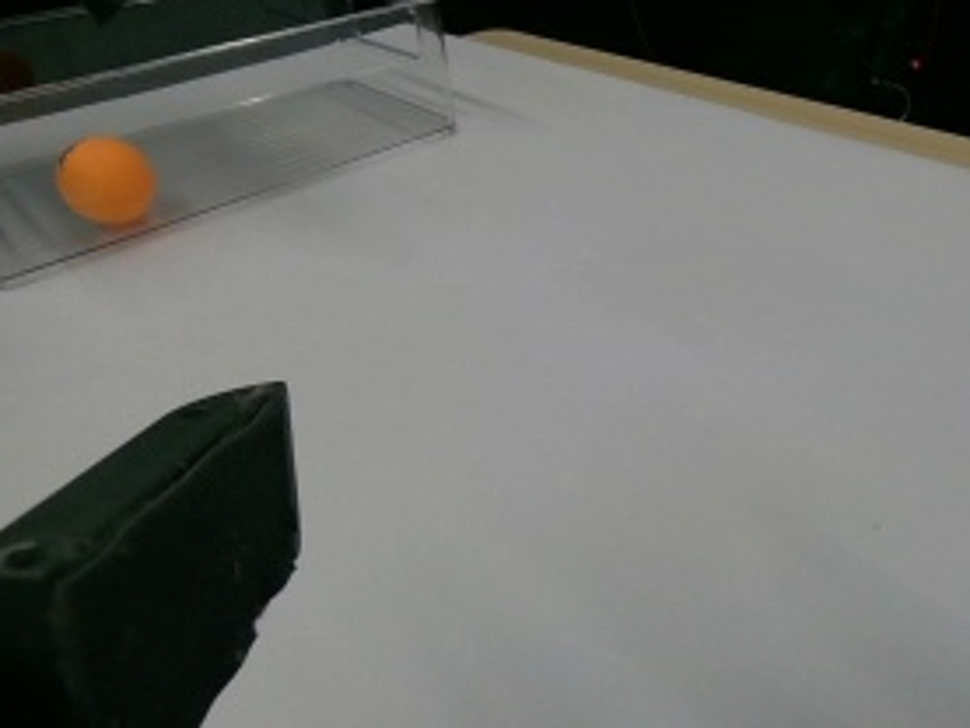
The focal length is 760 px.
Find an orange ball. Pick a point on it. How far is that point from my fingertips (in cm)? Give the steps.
Where the fingertips would meet: at (650, 394), depth: about 11.2 cm
Orange ball: at (103, 169), depth: about 35.3 cm
Forward = object depth - fingertip depth = 35.3 - 11.2 = 24.1 cm
Right of the fingertips: about -23.6 cm
Down from the fingertips: about -9.1 cm
Straight-line distance = sqrt(forward^2 + right^2 + down^2) = sqrt(24.1^2 + (-23.6)^2 + (-9.1)^2) = 34.9 cm
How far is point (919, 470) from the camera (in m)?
0.225
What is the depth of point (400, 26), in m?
0.433
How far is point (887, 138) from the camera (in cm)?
45.8
